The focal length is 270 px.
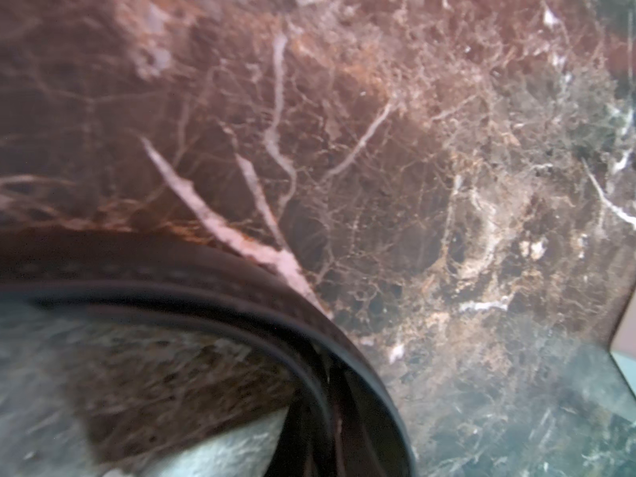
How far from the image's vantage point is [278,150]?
80 mm

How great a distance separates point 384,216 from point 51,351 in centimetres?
10.1

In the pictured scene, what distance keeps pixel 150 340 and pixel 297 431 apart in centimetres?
4.4

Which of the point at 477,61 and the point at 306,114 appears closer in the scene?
the point at 306,114

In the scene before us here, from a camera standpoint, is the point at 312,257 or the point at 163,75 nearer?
the point at 163,75

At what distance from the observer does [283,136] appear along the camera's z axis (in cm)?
8.0

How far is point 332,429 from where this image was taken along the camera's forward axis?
70 millimetres

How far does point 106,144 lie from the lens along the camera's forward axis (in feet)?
0.207

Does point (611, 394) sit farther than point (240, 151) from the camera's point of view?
Yes

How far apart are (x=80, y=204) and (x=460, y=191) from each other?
0.131m

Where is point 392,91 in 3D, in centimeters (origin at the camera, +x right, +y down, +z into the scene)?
(2.6, -4.9, 9.4)

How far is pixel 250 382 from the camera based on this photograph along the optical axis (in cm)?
8.7

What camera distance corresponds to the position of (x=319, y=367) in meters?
0.083

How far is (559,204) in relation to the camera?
0.155 metres

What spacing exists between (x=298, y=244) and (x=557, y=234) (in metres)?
0.168

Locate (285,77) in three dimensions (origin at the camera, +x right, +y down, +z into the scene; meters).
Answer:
(-0.009, -0.044, 0.078)

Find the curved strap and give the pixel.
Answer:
[234,281]

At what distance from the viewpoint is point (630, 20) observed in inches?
6.18
